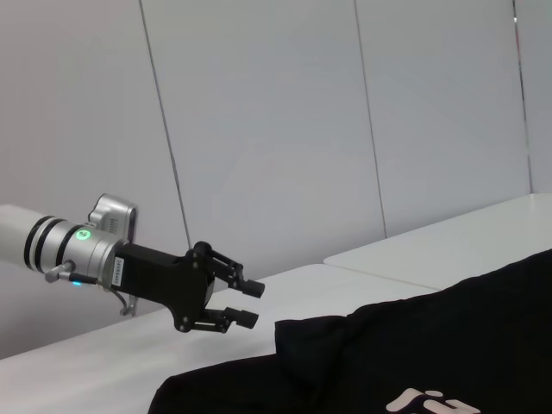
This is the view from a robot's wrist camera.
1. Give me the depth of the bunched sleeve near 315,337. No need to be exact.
Maybe 0.54 m.
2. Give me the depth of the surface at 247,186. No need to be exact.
Maybe 0.93 m.
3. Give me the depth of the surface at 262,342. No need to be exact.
Maybe 0.61 m.
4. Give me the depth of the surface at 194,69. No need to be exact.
Maybe 0.87 m.
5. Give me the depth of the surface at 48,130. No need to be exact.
Maybe 0.79 m.
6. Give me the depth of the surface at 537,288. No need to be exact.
Maybe 0.62 m.
